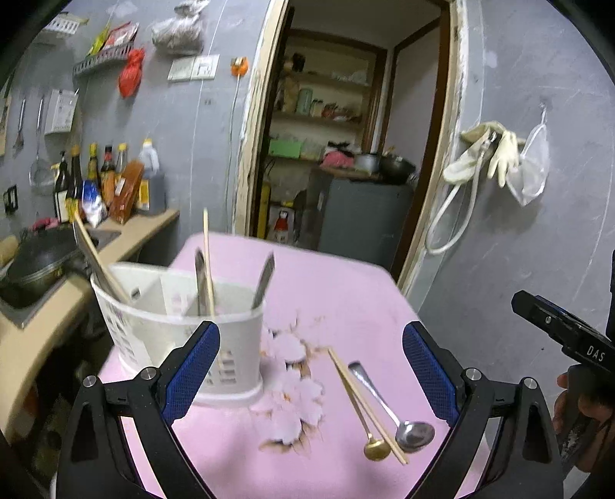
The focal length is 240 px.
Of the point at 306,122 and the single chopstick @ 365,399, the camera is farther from the point at 306,122.
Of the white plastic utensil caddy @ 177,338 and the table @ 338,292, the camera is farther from the table.
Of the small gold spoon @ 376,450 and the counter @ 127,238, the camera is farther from the counter.
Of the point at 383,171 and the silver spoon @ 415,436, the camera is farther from the point at 383,171.
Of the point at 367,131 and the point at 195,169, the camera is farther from the point at 367,131.
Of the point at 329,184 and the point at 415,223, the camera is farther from the point at 329,184.
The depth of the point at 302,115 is 170.3cm.
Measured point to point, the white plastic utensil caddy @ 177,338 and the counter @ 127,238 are 51.8cm apart.
